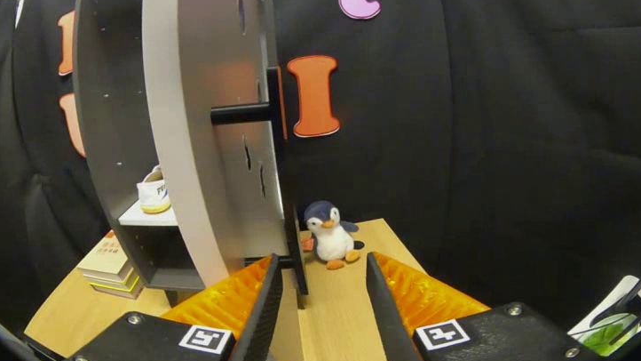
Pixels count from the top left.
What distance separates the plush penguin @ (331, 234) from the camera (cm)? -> It's 79.8 centimetres away.
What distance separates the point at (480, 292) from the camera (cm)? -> It's 100.3 centimetres away.
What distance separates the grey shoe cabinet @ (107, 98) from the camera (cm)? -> It's 44.2 centimetres away.
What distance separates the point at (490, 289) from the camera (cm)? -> It's 94.3 centimetres away.
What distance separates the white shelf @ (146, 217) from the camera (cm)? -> It's 47.1 centimetres away.
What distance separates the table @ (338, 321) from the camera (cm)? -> It's 58.8 centimetres away.
